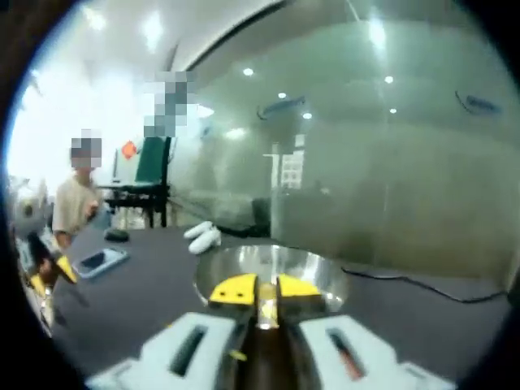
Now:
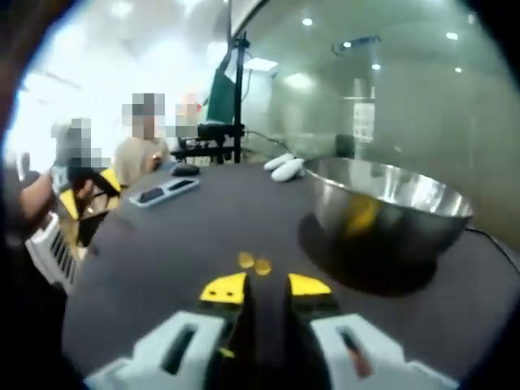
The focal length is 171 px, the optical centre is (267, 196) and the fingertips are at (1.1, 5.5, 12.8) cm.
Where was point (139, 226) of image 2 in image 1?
[87, 298]
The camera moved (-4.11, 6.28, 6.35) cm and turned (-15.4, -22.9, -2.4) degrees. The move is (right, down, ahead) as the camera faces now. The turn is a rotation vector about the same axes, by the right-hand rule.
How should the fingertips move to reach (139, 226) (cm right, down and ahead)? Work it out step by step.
In image 1: (87, 298)
Lens distortion: too large to triangulate
Depth ~ 19.9 cm
Right of the camera ~ -19.1 cm
Down from the camera ~ 4.4 cm
From the fingertips = (right, down, depth) - fingertips = (-19.1, 4.4, 19.9) - (1.1, 5.5, 12.8) = (-20.2, -1.1, 7.1) cm
Would closing now pinch that exact spot? no
